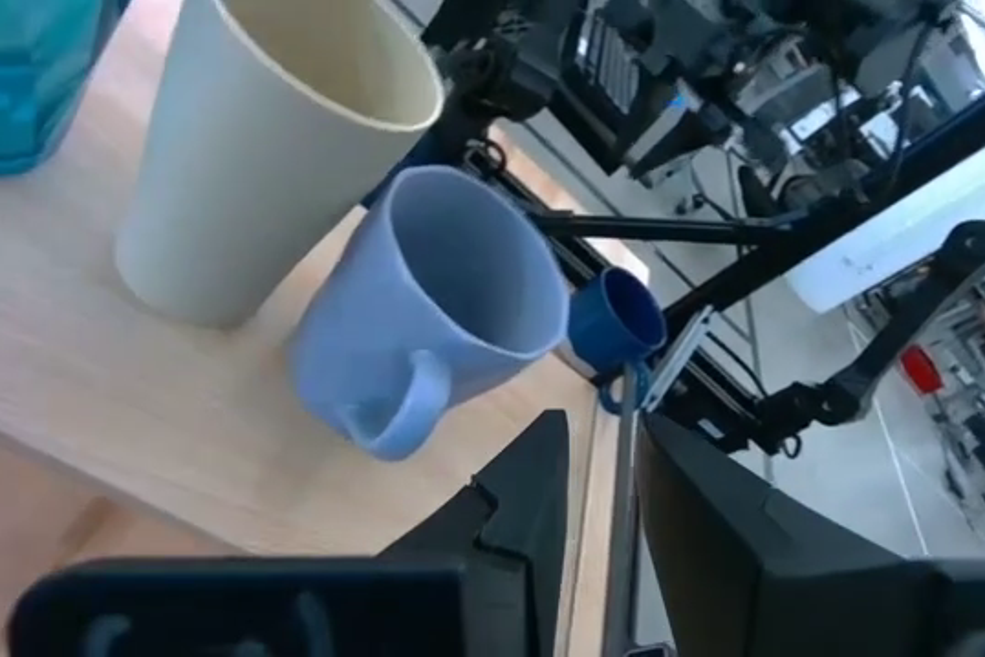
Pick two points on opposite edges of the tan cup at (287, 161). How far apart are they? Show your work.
Real size ≈ 7.2 cm
Endpoints: (151, 125), (374, 185)
Size in the image = √((374 − 151)² + (185 − 125)²) = 231 px
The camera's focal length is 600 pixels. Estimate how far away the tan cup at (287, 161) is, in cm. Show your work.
Depth = focal length × real size ÷ size in the image = 600 × 7.2 ÷ 231 = 18.7 cm
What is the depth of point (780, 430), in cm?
87.0
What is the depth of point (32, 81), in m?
0.19
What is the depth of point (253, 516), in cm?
21.8
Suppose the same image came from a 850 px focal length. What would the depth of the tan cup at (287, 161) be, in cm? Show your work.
Depth = focal length × real size ÷ size in the image = 850 × 7.2 ÷ 231 = 26.5 cm
